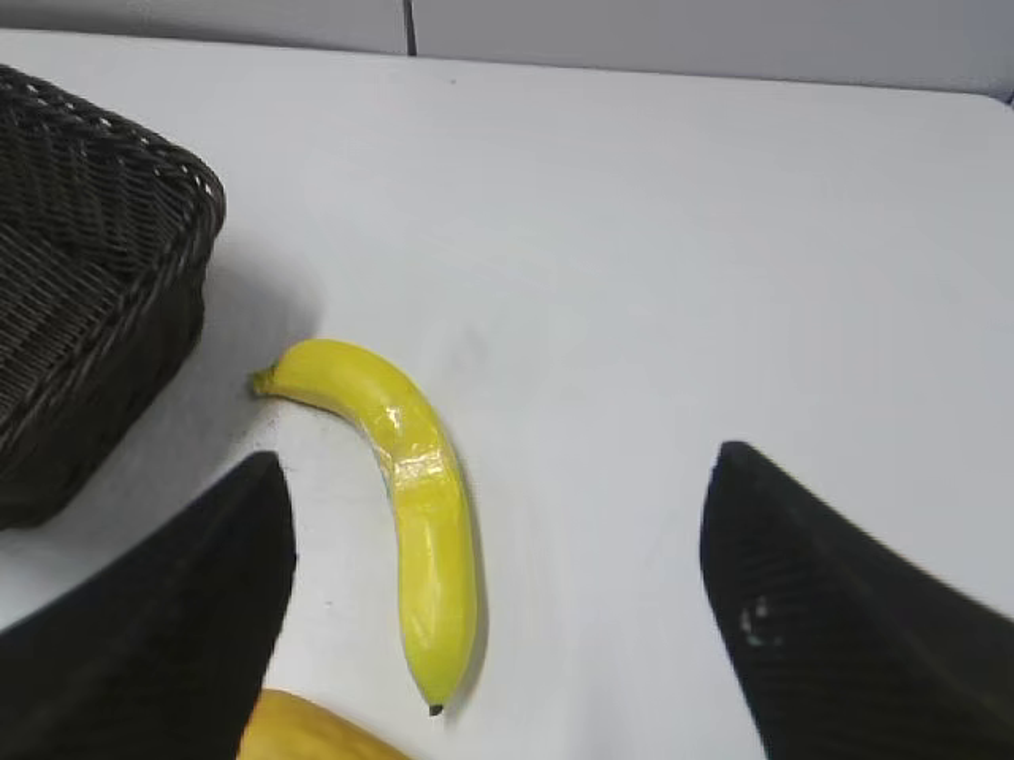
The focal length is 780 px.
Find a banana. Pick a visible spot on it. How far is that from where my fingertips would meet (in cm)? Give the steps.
Where the fingertips would meet: at (503, 514), depth ~ 12.1 cm
Banana: at (415, 507), depth ~ 31.5 cm
Ahead = object depth - fingertip depth = 31.5 - 12.1 = 19.4 cm
Right of the fingertips ~ -3.7 cm
Down from the fingertips ~ 3.8 cm
Total distance = sqrt(ahead**2 + right**2 + down**2) = sqrt(19.4**2 + (-3.7)**2 + 3.8**2) = 20.1 cm
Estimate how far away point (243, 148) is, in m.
0.45
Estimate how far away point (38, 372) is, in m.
0.37
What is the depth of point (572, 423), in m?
0.37
